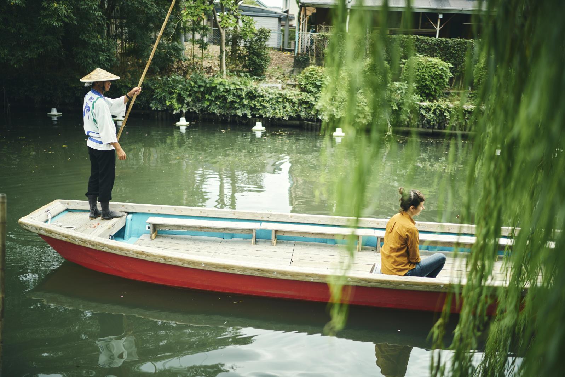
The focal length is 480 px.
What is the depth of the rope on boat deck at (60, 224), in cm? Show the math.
Edges: (45, 211), (74, 229)
True size ~ 37.5 cm
Size in the image = sqrt((74 - 45)**2 + (229 - 211)**2) = 34 px
Distance = focal length * true size / size in the image = 480 * 37.5 / 34 = 529.4 cm
